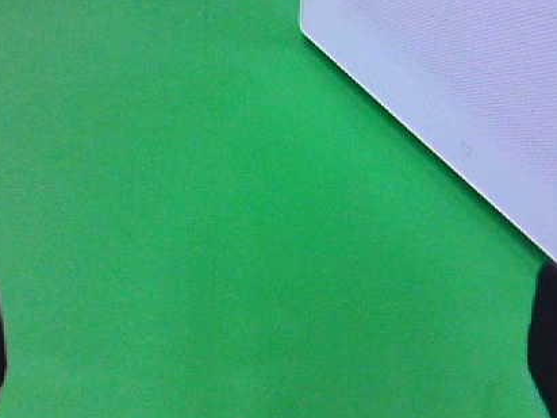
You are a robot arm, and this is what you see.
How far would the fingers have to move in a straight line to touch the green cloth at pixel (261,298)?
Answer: 27.6 cm away.
